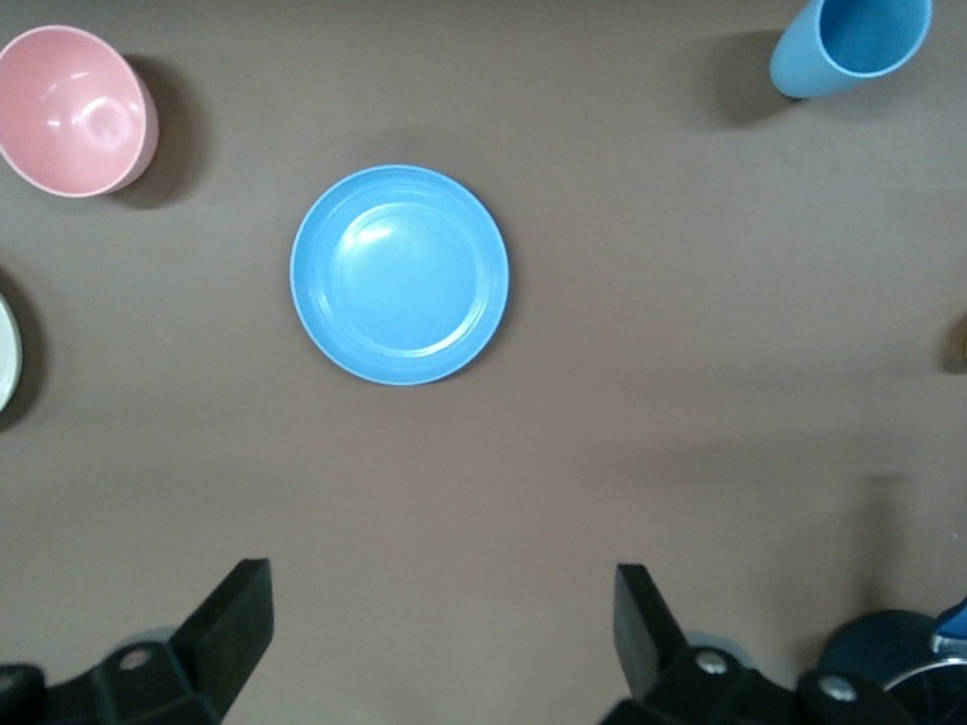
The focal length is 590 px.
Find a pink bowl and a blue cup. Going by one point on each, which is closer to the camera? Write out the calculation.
Pink bowl: pixel (73, 109), depth ≈ 52.4 cm
Blue cup: pixel (849, 44), depth ≈ 47.4 cm
Depths: 47.4 < 52.4
Answer: blue cup
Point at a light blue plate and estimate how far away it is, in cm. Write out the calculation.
Pixel: (399, 275)
Edge pixels: (289, 275), (509, 275)
Span in the image = 509 - 289 = 220 px
Real span ≈ 20.3 cm
Depth = focal length * real span / span in the image = 590 * 20.3 / 220 = 54.4 cm
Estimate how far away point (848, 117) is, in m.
0.512
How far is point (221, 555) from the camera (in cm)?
61.1
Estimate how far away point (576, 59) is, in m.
0.513
